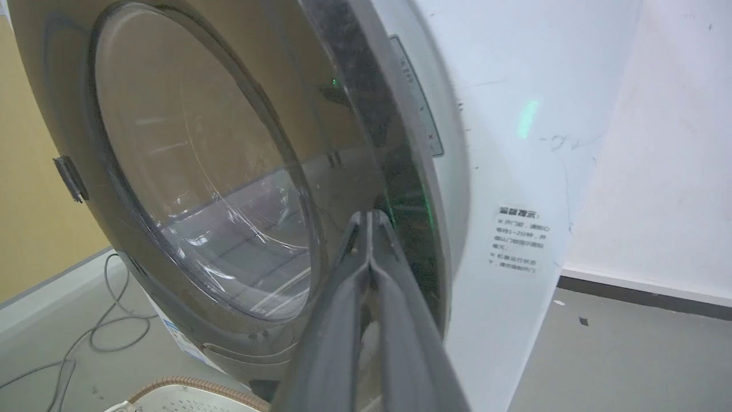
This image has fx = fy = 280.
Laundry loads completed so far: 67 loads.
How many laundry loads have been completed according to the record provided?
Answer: According to the record, 67 loads have been completed.
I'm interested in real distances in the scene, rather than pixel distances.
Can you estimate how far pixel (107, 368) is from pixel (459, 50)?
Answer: About 92.9 centimetres.
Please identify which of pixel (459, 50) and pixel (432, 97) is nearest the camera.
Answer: Pixel (459, 50).
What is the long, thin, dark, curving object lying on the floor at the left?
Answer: It is a cable.
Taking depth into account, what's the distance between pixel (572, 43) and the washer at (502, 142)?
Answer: About 5.5 centimetres.
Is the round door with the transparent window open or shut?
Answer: It appears shut.
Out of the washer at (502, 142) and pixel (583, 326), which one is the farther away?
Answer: Pixel (583, 326).
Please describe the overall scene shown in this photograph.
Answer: A white front-loading washing machine with a dark, glossy round door fills much of the view, and gripper fingers extend in front of it. A dark cable lies on the grey floor to the left, and part of a light-coloured basket with a tan rim is visible at the bottom. A pale wall with a dark skirting strip stands to the right.
